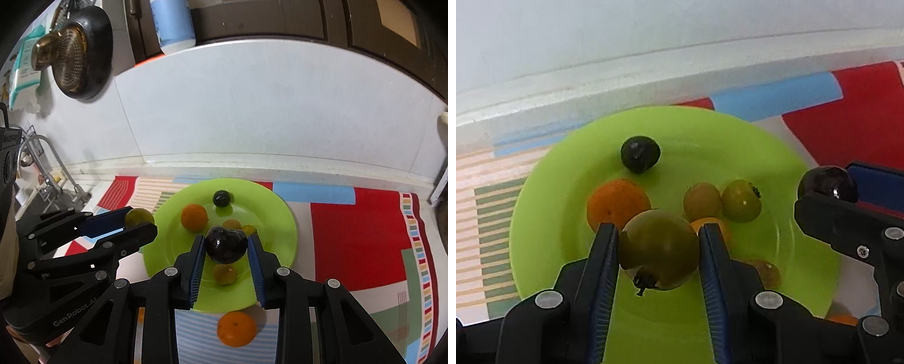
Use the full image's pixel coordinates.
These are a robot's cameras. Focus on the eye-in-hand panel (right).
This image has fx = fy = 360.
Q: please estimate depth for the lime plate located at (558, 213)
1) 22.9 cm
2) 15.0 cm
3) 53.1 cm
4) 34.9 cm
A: 1)
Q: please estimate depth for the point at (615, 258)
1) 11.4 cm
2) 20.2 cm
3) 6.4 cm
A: 1)
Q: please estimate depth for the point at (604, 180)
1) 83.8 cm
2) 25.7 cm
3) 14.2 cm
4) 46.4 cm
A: 2)
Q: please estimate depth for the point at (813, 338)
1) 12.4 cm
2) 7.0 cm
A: 2)
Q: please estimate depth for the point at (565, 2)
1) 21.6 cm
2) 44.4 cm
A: 1)
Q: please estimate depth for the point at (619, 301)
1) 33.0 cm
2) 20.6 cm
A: 2)
